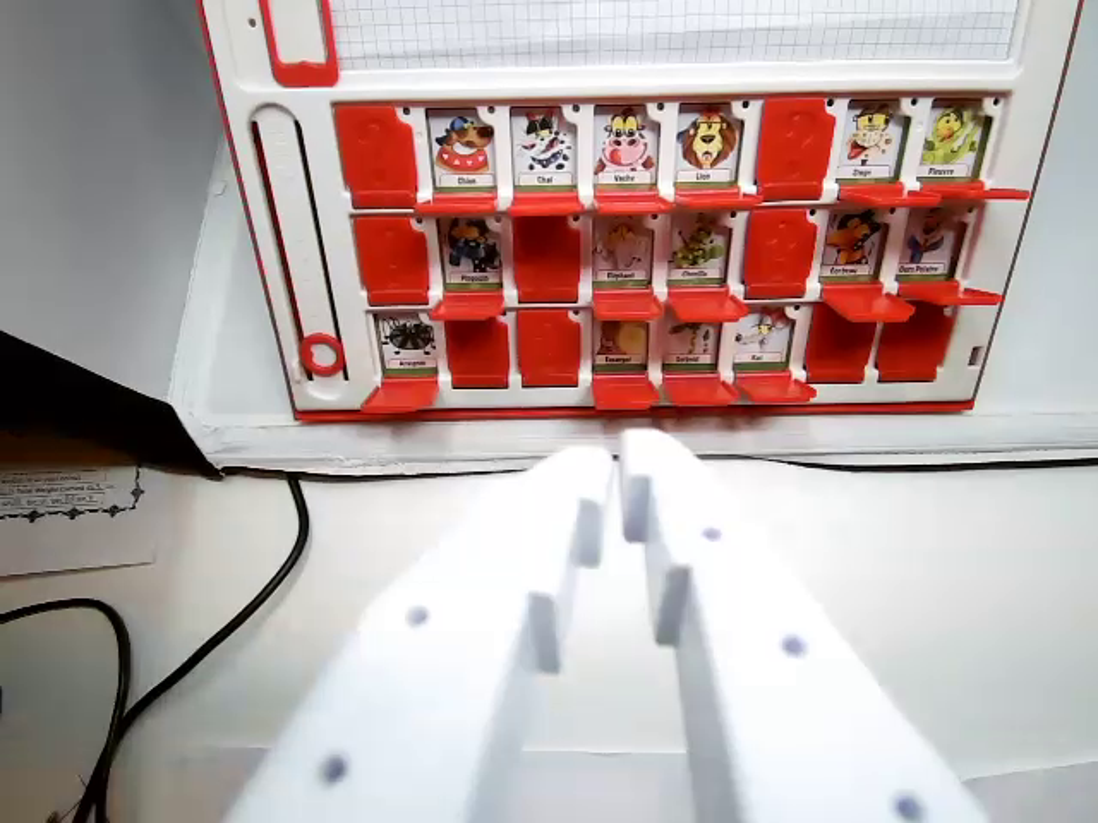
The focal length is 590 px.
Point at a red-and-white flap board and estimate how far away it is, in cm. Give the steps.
Location: (326, 258)
Edges: (246, 210), (1026, 210)
Span in the image = 1026 - 246 = 780 px
Actual span ~ 31.0 cm
Depth = focal length * actual span / span in the image = 590 * 31.0 / 780 = 23.4 cm
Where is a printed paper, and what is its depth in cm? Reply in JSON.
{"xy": [69, 515], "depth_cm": 27.6}
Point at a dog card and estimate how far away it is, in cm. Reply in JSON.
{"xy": [462, 151], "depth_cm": 23.4}
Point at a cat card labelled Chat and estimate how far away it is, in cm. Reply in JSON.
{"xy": [544, 151], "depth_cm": 23.3}
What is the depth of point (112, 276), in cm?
24.8
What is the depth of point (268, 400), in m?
0.286
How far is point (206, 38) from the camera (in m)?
0.210
